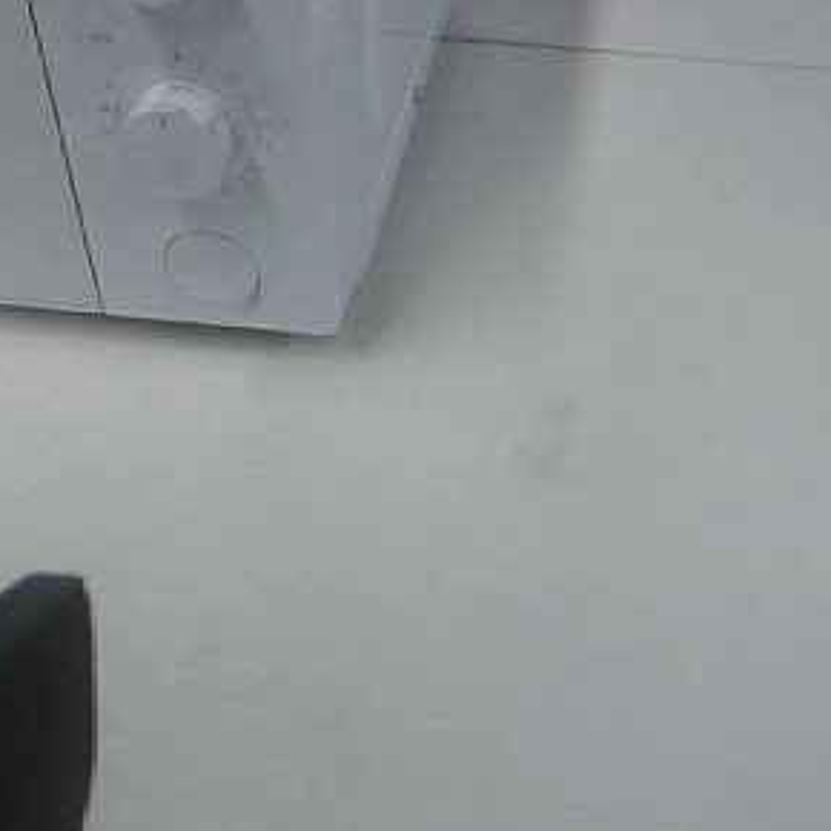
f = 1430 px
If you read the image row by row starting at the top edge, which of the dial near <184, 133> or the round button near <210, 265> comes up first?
The dial.
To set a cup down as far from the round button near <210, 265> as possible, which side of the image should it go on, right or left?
Right.
